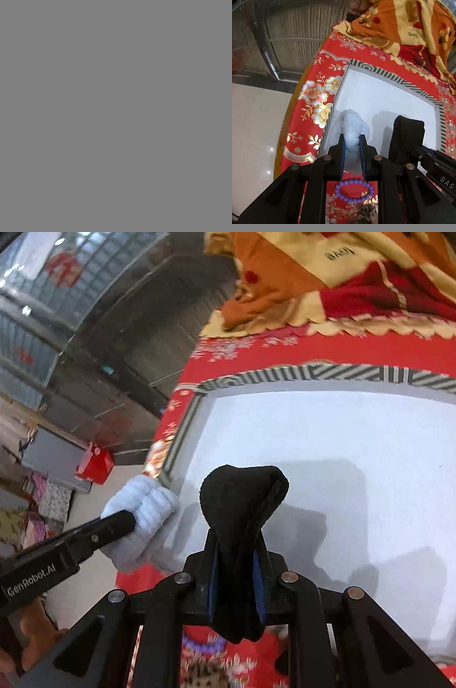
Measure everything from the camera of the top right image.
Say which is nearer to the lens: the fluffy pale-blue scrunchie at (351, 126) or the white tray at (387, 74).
The fluffy pale-blue scrunchie.
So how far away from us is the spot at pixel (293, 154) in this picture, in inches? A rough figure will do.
7 inches.
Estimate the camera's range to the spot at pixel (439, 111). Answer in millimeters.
245 millimeters.
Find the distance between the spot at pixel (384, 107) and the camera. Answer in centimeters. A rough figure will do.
24 centimeters.
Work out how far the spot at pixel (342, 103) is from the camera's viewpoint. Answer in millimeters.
226 millimeters.
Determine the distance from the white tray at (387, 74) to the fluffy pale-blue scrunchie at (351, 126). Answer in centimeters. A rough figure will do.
19 centimeters.
